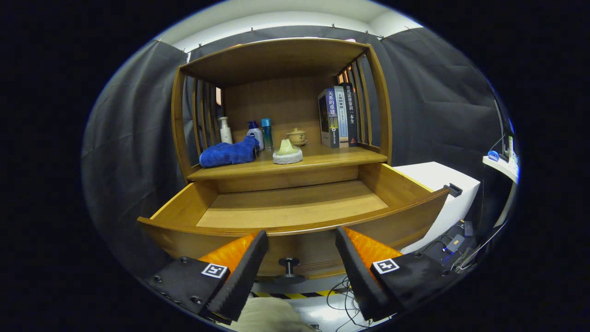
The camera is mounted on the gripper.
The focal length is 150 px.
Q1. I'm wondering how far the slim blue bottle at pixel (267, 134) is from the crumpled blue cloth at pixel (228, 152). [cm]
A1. 23.2 cm.

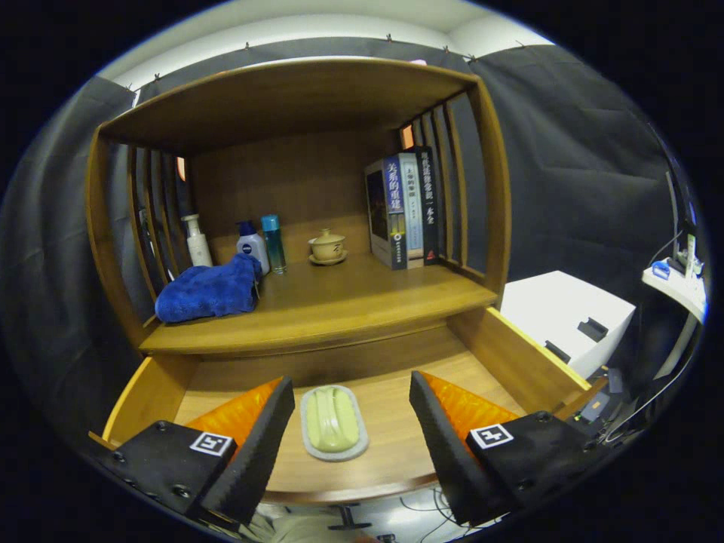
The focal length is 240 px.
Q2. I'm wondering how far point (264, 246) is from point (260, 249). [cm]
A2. 1.6 cm.

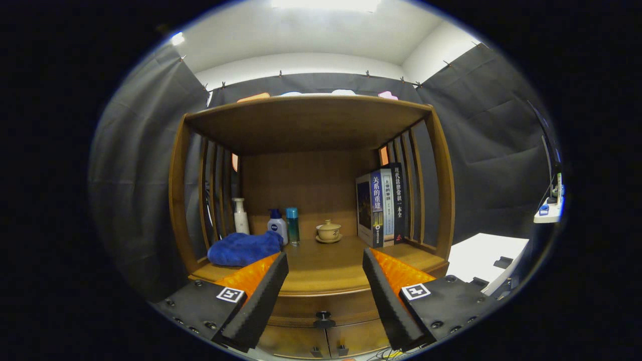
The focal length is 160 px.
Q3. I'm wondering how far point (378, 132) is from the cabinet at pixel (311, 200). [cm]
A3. 34.6 cm.

